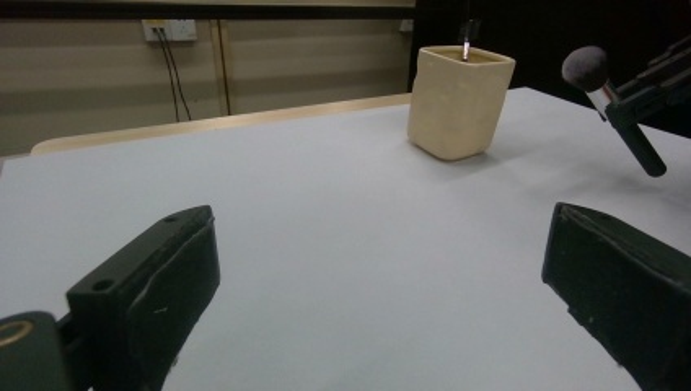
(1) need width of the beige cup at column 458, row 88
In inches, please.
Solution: 3.8 in
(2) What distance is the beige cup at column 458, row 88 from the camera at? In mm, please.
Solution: 350 mm
